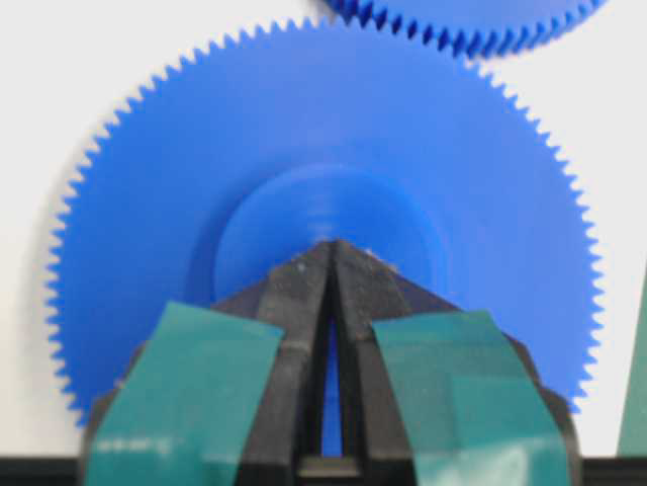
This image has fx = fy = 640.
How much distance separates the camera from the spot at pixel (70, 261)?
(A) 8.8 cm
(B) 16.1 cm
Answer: (B) 16.1 cm
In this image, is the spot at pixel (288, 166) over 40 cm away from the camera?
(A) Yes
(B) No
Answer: (B) No
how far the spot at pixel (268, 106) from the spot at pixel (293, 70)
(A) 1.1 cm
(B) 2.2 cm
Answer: (A) 1.1 cm
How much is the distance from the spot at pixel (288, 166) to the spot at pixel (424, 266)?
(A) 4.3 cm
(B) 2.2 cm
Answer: (A) 4.3 cm
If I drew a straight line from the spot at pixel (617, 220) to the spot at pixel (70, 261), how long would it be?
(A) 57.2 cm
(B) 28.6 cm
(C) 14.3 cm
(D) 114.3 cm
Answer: (C) 14.3 cm
